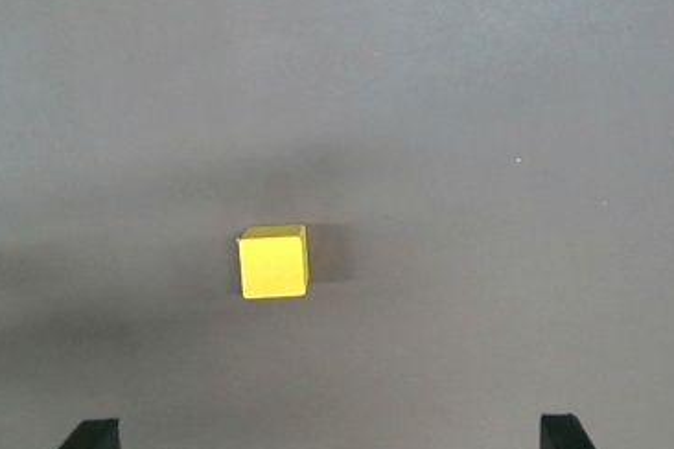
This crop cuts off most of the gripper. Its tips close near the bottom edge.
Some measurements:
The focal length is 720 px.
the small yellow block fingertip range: 40.2 centimeters
